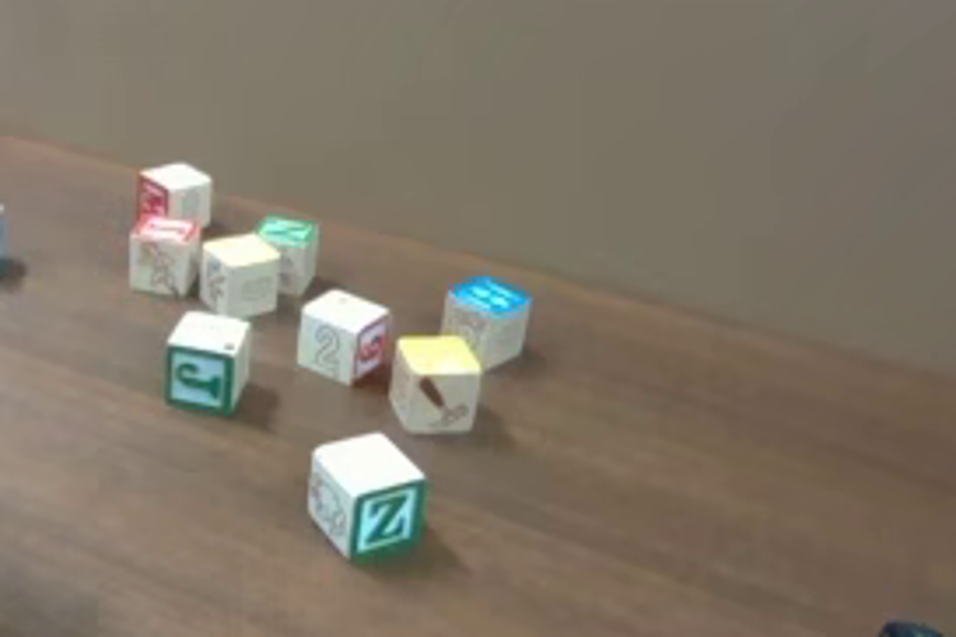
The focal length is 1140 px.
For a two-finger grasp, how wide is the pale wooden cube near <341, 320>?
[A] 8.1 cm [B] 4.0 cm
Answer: B
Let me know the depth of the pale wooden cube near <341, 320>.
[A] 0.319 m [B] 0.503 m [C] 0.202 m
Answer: B
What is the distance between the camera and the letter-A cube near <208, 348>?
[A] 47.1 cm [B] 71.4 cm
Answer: A
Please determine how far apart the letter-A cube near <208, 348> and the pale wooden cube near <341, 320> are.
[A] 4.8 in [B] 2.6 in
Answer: B
